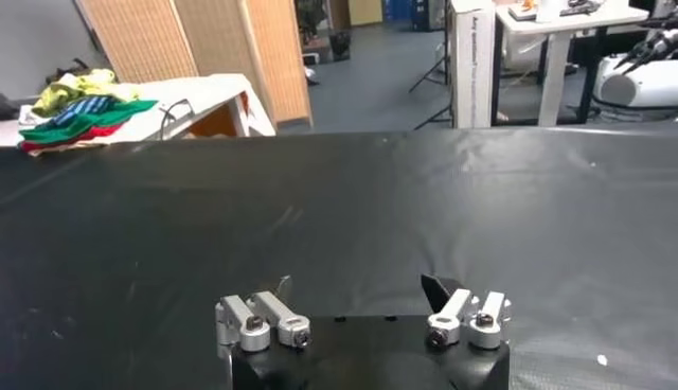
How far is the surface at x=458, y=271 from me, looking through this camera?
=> 32.3 cm
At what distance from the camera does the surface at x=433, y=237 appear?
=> 36.8 cm
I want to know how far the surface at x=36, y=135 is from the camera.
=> 84.5 cm
